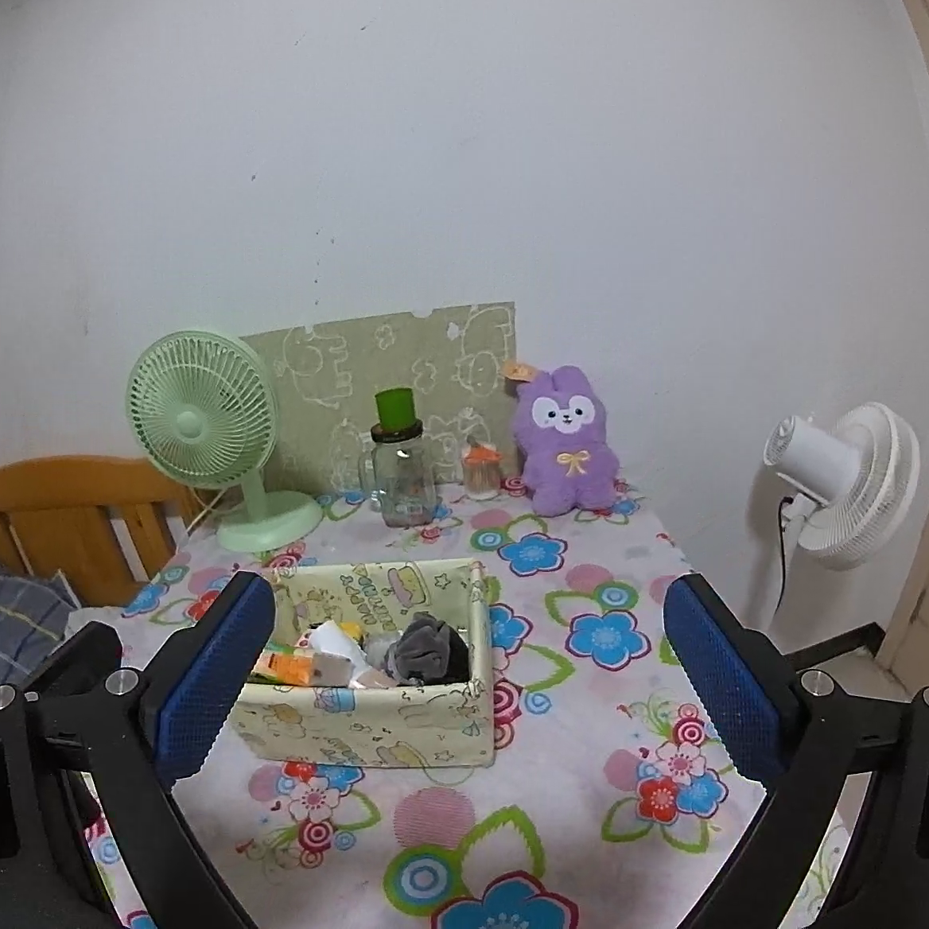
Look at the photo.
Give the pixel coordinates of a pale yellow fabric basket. column 385, row 731
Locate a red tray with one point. I don't see any red tray in this image.
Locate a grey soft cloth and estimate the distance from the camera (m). column 429, row 651, 0.331 meters
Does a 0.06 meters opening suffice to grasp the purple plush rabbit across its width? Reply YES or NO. NO.
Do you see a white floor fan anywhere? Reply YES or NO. YES.
